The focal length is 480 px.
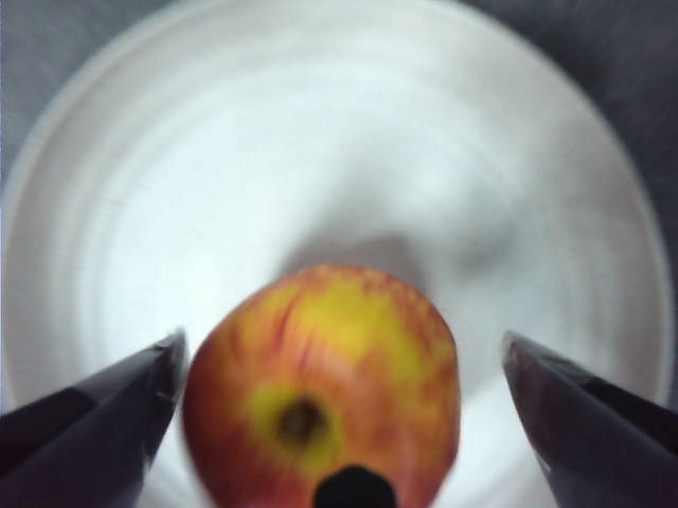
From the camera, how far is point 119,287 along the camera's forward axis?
16.3 centimetres

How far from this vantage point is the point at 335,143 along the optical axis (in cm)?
15.9

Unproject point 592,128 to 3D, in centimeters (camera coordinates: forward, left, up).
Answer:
(13.5, -6.9, 3.5)

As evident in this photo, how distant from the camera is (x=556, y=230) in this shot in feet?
0.502

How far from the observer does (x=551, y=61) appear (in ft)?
0.495

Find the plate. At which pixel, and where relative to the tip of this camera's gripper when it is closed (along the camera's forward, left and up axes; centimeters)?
(319, 127), offset (2.4, 0.9, 6.7)

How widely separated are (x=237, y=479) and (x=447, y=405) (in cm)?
4.8

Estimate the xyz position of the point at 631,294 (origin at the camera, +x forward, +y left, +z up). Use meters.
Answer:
(0.148, -0.088, -0.013)

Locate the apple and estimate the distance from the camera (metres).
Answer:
[329, 393], 0.099 metres

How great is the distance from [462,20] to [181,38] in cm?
8.0

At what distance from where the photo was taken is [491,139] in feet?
0.459

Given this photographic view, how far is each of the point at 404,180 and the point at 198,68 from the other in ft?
0.236

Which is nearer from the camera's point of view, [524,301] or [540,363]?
[540,363]

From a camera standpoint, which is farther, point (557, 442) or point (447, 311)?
point (447, 311)

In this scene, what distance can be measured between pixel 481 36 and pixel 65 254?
0.144 m

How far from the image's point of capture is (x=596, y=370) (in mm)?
149

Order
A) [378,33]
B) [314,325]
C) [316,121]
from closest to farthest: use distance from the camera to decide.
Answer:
1. [314,325]
2. [378,33]
3. [316,121]

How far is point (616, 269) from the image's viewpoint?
0.492 feet

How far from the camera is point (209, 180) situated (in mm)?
160
